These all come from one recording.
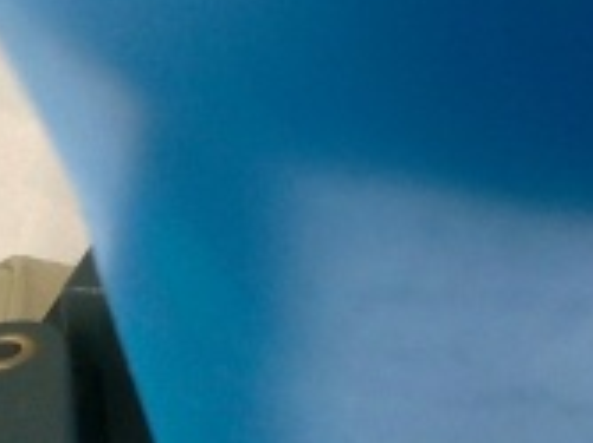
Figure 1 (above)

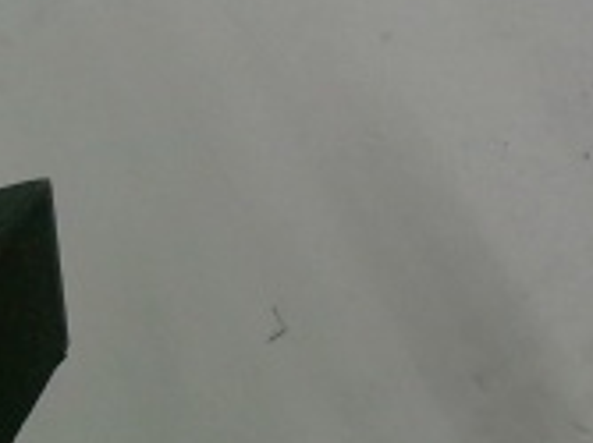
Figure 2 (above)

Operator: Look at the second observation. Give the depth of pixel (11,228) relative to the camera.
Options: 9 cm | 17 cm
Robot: 9 cm
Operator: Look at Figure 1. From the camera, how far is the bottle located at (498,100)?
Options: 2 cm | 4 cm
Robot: 4 cm
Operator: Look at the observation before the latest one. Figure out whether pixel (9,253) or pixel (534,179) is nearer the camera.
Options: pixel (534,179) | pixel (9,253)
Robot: pixel (534,179)
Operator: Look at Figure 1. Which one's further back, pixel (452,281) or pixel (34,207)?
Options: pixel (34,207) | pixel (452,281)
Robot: pixel (34,207)
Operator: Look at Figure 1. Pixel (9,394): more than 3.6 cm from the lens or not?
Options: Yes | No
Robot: Yes
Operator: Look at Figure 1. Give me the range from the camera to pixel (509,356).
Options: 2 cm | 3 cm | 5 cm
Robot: 5 cm
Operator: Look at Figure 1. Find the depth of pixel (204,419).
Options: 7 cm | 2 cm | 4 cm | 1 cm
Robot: 7 cm
